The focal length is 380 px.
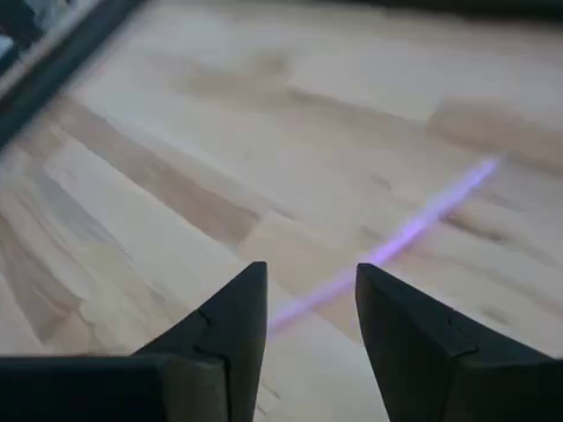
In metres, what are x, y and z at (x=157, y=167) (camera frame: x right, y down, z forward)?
(-0.101, -0.036, 0.312)

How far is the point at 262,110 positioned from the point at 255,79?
0.137 feet

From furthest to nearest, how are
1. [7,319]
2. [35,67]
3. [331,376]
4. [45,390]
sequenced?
[35,67], [7,319], [331,376], [45,390]

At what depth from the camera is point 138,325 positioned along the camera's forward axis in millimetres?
238

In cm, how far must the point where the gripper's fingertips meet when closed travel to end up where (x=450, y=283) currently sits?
9.2

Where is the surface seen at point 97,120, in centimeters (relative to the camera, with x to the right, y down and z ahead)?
(-18.8, -9.3, 38.9)

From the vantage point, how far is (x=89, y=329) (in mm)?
253

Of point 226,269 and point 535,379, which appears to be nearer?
point 535,379

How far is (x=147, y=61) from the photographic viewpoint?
41.0 centimetres

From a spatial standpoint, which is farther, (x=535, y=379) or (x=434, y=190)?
(x=434, y=190)

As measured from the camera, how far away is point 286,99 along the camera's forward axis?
0.954 feet

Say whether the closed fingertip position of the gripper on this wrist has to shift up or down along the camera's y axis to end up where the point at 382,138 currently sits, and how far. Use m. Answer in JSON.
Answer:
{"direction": "up", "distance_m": 0.063}

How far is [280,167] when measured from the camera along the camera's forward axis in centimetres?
25.7

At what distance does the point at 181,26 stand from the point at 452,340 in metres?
0.444

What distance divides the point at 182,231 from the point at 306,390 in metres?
0.138

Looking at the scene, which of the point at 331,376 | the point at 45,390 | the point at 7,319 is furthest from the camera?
the point at 7,319

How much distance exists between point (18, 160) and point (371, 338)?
453 mm

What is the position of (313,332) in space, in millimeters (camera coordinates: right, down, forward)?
(16, 59, 186)

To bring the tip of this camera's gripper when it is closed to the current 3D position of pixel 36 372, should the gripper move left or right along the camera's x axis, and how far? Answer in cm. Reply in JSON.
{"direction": "left", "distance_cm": 3.2}

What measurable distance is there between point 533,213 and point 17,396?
0.193 m

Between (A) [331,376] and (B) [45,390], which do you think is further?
(A) [331,376]

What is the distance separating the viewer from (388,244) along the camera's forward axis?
0.636 feet

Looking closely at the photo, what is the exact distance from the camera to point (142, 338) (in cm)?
23.2

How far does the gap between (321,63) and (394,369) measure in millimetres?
260

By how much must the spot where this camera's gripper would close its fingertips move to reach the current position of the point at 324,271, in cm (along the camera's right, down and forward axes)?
(1.4, 1.2, 9.2)

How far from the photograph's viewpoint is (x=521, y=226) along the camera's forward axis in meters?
0.171

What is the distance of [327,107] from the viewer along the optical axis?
268 mm
